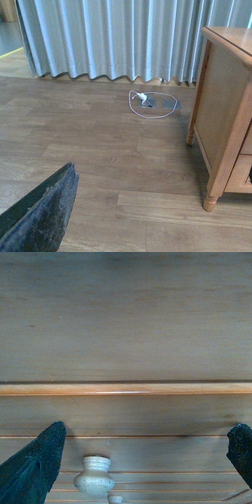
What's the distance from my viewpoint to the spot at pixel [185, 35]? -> 1.4 m
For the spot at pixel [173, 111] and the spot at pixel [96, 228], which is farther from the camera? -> The spot at pixel [173, 111]
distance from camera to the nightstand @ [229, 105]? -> 0.5 m
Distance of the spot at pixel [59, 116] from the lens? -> 1.2 m
